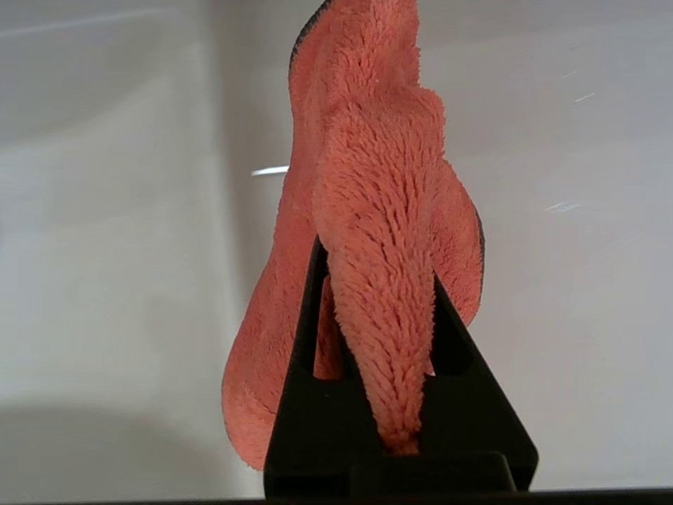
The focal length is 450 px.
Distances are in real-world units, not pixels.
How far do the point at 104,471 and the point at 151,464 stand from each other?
0.153 feet

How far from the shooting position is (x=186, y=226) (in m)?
0.359

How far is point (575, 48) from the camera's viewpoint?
296 mm

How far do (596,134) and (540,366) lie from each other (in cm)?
16.5

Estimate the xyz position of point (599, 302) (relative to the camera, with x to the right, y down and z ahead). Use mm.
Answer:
(184, 35, 314)

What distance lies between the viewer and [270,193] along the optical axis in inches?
13.13

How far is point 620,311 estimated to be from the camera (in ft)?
1.027

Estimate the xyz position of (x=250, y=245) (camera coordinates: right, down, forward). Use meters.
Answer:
(-0.064, -0.005, 0.333)

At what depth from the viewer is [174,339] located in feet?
1.232

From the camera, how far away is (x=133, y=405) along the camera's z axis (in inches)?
15.16

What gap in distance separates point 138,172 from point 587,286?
13.91 inches

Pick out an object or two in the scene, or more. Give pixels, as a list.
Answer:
- towel (374, 182)

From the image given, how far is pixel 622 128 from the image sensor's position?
30.0cm

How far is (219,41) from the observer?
30.3 centimetres

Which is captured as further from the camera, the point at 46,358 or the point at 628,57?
the point at 46,358

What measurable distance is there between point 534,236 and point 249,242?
0.669 feet
